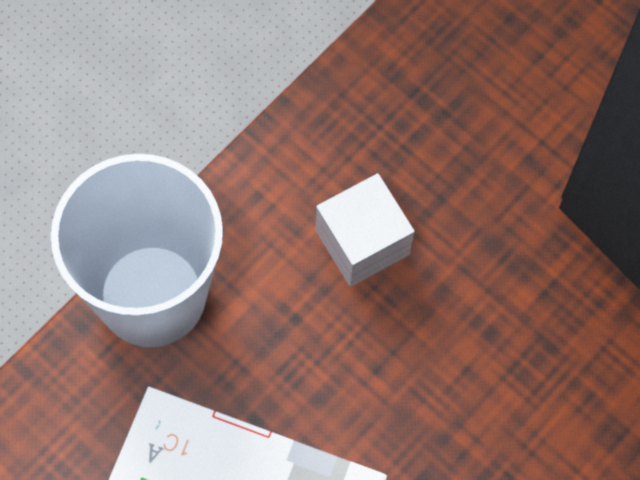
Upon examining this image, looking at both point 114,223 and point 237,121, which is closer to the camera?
point 114,223

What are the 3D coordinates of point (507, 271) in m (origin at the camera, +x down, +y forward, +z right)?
(0.017, 0.914, 0.100)

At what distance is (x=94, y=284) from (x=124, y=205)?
0.048 metres

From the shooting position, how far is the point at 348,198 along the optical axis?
88.7 cm

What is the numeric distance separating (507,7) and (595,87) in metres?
0.068

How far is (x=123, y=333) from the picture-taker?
2.843 feet

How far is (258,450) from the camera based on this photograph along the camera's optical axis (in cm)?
85.4

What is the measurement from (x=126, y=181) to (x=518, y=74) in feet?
0.793

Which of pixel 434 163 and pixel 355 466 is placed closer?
pixel 355 466

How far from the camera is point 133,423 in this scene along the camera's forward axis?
0.857 metres

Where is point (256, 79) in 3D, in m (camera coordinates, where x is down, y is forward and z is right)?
(-0.182, 1.938, -0.072)

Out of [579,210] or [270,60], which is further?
[270,60]

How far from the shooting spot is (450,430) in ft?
2.902

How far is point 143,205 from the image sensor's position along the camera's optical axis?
0.869 m

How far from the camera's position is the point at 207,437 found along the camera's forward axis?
85.5 centimetres

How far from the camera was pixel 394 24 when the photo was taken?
0.963m

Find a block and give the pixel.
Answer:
[364, 230]

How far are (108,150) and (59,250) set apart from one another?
1104 mm
